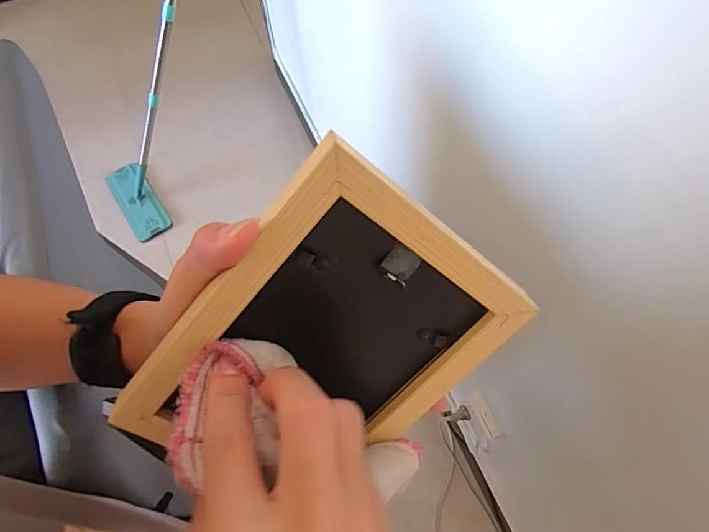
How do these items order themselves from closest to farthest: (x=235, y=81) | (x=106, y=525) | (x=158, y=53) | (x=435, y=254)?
(x=435, y=254)
(x=106, y=525)
(x=158, y=53)
(x=235, y=81)

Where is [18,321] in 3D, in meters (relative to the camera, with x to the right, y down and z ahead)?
(-0.195, 0.032, 0.262)

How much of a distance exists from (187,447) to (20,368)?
0.17 meters

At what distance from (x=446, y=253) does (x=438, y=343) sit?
0.05 metres

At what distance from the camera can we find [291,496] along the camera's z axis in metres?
0.14

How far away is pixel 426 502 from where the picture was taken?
1194mm

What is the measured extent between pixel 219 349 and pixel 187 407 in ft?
0.08

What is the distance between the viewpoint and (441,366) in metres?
0.21

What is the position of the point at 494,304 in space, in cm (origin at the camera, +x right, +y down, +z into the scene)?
(6.1, 1.7, 19.5)

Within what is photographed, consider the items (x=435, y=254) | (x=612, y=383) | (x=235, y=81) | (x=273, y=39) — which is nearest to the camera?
(x=435, y=254)

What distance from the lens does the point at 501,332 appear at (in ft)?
0.66

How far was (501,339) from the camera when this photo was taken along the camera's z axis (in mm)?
202

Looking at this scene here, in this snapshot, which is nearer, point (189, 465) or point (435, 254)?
point (189, 465)

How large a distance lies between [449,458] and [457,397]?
0.28 meters

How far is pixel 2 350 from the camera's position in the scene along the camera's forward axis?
26.5 centimetres

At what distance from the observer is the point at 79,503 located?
0.833 feet

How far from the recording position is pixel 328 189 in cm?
16.0

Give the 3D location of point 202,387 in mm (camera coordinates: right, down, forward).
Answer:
(-61, 49, 181)

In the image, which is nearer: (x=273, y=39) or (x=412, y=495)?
(x=412, y=495)

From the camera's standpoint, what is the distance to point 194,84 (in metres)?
1.94

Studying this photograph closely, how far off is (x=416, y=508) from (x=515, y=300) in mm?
1175

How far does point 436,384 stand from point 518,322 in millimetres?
47

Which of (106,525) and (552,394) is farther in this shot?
(552,394)
